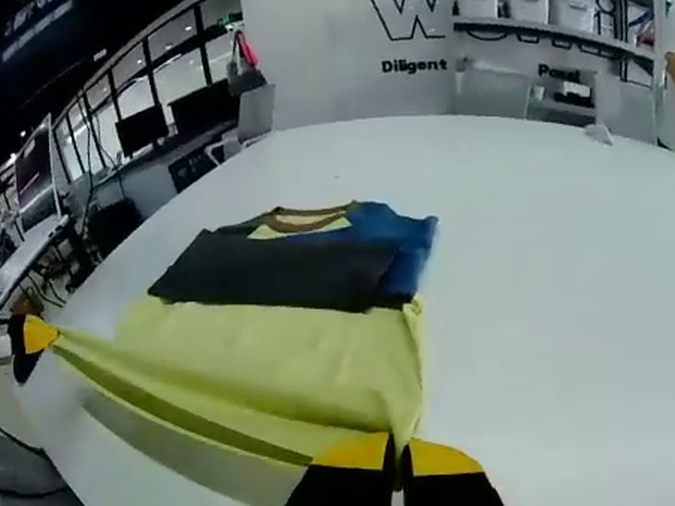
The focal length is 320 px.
Tell me how far it is between pixel (x=375, y=453) and pixel (x=439, y=61). Report lengths in cm. Digits only.
Answer:
276.3
How much distance separates the camera from pixel (x=439, y=61)? Report lengths in cm. Digits only.
Answer:
215.9
What's the camera's distance to pixel (x=375, y=453)? Report lengths in cm. Digits only.
Answer:
8.6
Straight-line distance, pixel (x=351, y=109) to pixel (x=504, y=451)? Report lengths in cm. Digits only.
Answer:
280.7
How big is the depth gap between pixel (x=587, y=147) and pixel (x=504, y=451)? Report lengths in cm. Digits only.
Answer:
44.9
What distance is pixel (x=351, y=109) from the camera at? Report lengths in cm. Digits only.
Answer:
258.3
Quick one: depth of pixel (x=521, y=41)? Report lengths in cm. Digits only.
Answer:
180.5
Give me the depth of pixel (x=626, y=297). Report lengths in cm. Digits only.
Answer:
20.5
